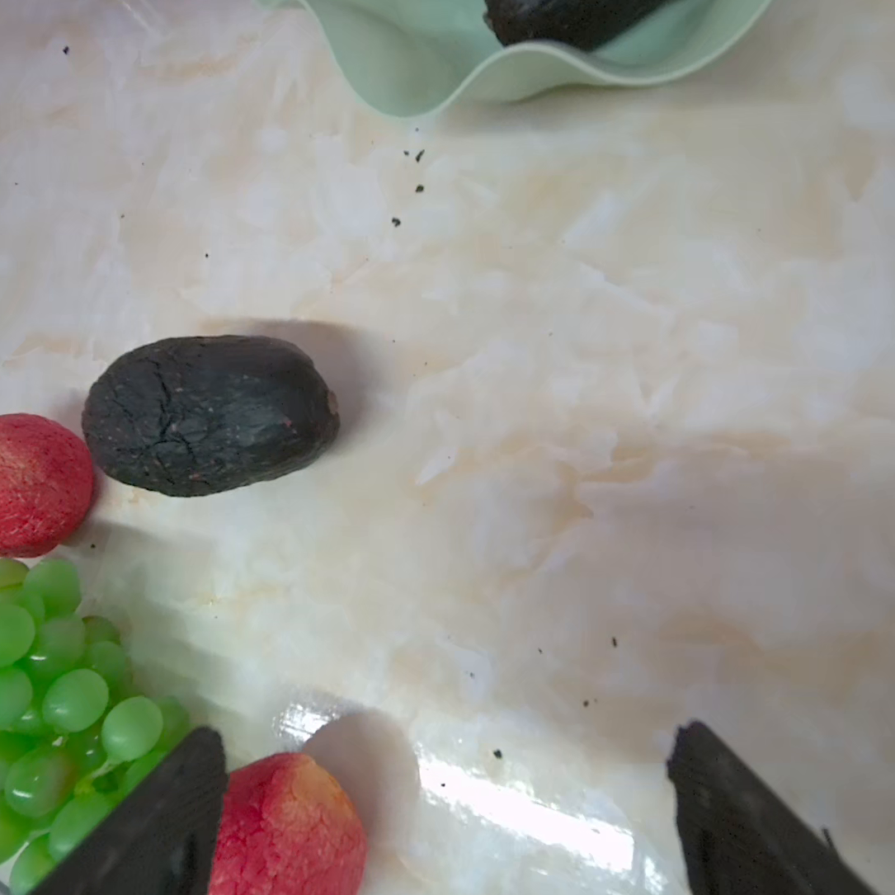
> Q: lateral offset of the pale green fruit bowl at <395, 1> from the end effector's fingertips.
For the fingers to line up with the pale green fruit bowl, the hand should shift 1.6 cm to the left.
> Could you tell me how far to the left or right the red fruit at <11, 489> is from the fingers?
With respect to the gripper tips, the lateral displacement of the red fruit at <11, 489> is 16.4 cm to the left.
> How far does the TCP still need to travel forward to reach the level of the pale green fruit bowl?
The approach-axis offset between the TCP and the pale green fruit bowl is 22.1 cm.
> How far does the hand have to reach forward to get level with the red fruit at <11, 489>?
Depth-wise, along the approach, the red fruit at <11, 489> lies in front of the fingers by 12.3 cm.
